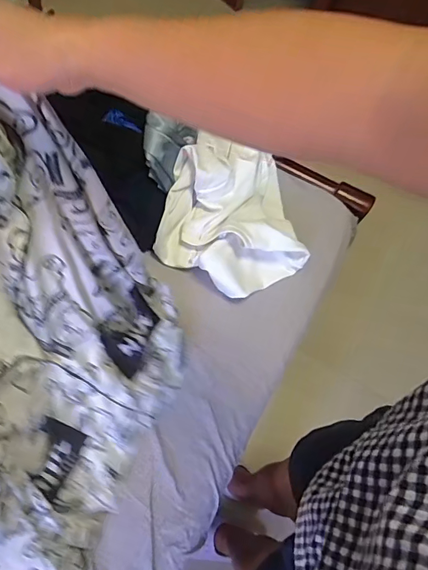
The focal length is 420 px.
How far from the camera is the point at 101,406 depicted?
0.679 metres

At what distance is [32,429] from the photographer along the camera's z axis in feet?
1.838

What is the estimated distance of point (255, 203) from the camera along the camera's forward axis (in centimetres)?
97.3

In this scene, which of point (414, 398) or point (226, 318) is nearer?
point (414, 398)

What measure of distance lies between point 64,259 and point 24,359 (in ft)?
0.496

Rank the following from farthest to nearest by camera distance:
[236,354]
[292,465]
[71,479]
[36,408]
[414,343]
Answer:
[414,343] > [236,354] > [292,465] > [71,479] > [36,408]

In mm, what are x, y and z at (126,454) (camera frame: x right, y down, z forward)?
(-163, 310, 733)

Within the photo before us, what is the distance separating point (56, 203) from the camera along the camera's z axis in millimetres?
451

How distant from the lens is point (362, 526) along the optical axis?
31.6 cm

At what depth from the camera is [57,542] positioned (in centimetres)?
59.7

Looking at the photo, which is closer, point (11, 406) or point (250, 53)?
point (250, 53)

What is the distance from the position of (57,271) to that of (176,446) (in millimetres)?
452

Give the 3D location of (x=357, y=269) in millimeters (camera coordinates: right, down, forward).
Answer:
(412, -38, 1395)

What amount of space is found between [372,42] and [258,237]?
0.619m

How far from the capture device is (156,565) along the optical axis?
2.308 feet

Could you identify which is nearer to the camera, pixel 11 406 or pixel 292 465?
pixel 11 406

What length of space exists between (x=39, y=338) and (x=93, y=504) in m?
0.331

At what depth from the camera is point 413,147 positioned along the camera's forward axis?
307 mm

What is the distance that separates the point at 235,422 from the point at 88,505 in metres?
0.320

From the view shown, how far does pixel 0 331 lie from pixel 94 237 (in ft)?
0.548

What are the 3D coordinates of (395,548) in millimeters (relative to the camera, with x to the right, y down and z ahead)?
(99, 150, 252)

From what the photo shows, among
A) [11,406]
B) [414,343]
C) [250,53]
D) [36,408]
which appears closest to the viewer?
[250,53]

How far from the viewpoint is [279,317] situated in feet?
3.151
